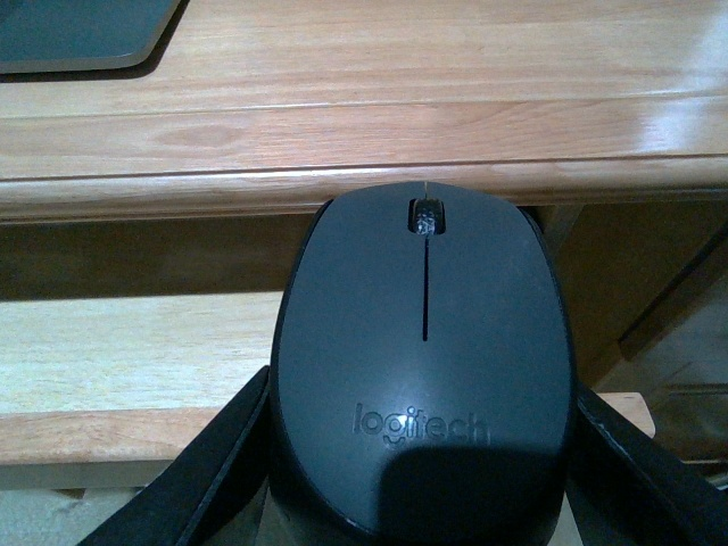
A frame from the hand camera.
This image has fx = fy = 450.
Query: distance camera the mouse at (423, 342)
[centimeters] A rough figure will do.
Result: Approximately 8 centimeters
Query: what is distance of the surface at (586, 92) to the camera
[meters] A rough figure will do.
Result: Approximately 0.20 meters
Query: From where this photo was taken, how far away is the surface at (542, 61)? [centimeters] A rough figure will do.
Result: Approximately 21 centimeters
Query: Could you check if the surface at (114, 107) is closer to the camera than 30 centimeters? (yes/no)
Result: Yes
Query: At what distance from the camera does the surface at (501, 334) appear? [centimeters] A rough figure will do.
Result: Approximately 8 centimeters
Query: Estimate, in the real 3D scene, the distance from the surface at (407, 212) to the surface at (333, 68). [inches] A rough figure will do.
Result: Approximately 6 inches
